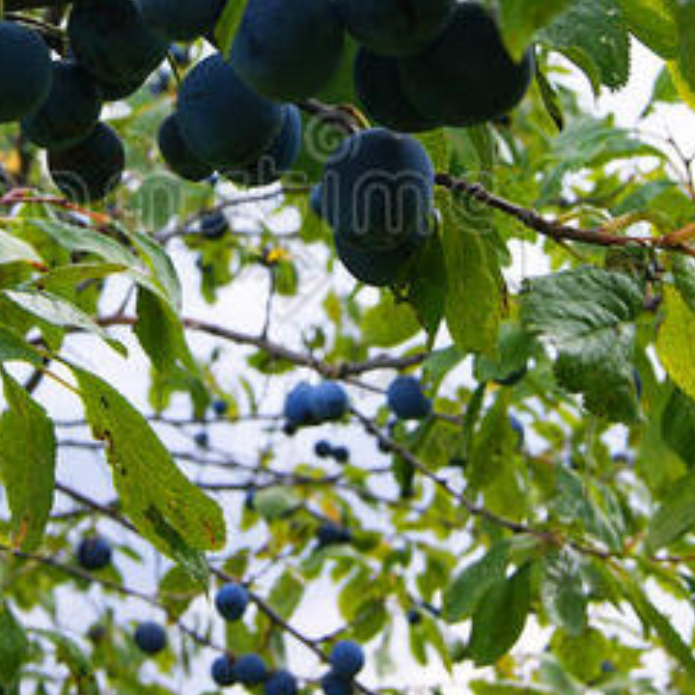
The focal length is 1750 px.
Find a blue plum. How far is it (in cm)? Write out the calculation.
Pixel: (467, 70)
Endpoints: (406, 94), (531, 53)
Size in pixels = sqrt((531 - 406)**2 + (94 - 53)**2) = 132 px
Physical size ~ 2.7 cm
Distance from the camera = focal length * physical size / size in pixels = 1750 * 2.7 / 132 = 35.8 cm
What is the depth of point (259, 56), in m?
0.37
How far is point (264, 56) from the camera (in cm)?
36.6
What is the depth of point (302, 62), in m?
0.37
